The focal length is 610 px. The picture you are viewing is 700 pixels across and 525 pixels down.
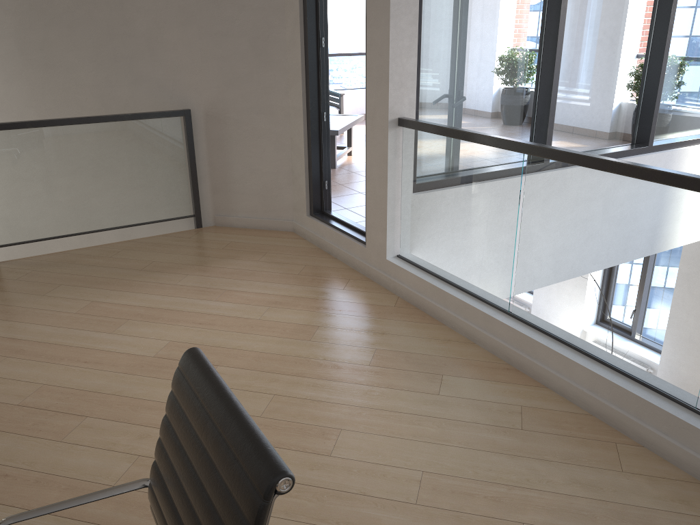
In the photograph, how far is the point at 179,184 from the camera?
506cm

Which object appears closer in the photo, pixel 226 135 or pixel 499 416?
pixel 499 416

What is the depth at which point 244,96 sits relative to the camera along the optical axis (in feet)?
15.8

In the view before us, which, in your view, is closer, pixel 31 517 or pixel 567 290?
pixel 31 517

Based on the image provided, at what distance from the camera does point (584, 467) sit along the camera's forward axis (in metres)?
2.37

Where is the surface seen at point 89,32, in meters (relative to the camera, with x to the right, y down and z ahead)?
(-2.13, -1.88, 4.96)

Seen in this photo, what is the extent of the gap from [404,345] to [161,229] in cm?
304

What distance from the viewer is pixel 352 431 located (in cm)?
259

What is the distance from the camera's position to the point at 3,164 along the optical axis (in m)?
4.35

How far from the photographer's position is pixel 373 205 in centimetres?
396

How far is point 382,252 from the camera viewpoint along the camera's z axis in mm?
3978

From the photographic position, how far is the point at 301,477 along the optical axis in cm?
233

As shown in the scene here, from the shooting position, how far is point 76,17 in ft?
16.2

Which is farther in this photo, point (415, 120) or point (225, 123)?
point (225, 123)

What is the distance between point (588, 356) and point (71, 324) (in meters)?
2.83

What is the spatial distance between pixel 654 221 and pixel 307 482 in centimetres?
168

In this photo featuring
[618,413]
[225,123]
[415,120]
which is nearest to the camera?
[618,413]

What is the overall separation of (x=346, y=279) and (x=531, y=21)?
2.19 m

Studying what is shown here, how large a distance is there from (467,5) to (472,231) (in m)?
1.58

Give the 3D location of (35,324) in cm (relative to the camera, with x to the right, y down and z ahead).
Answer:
(-185, 36, 356)

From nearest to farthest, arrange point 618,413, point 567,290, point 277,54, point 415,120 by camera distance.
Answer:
point 618,413 < point 567,290 < point 415,120 < point 277,54

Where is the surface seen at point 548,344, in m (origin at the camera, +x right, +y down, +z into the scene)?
(0.94, 0.39, 2.88)

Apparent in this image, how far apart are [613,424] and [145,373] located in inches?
86.6
